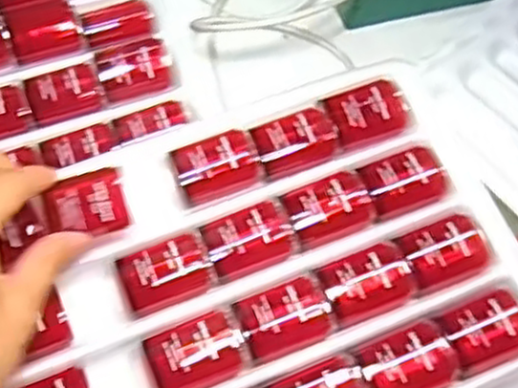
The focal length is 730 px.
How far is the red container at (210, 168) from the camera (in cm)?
37.9
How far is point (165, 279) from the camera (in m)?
0.346
